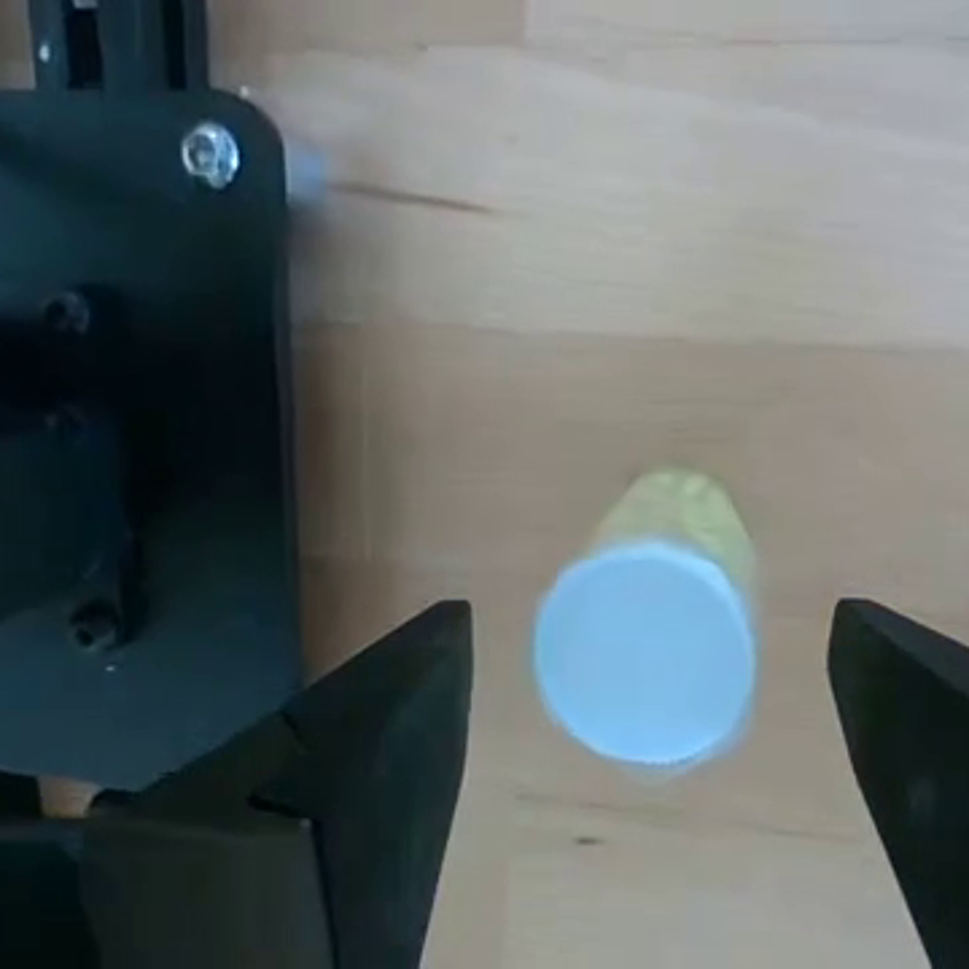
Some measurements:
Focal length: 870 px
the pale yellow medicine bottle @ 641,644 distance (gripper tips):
0.4 inches
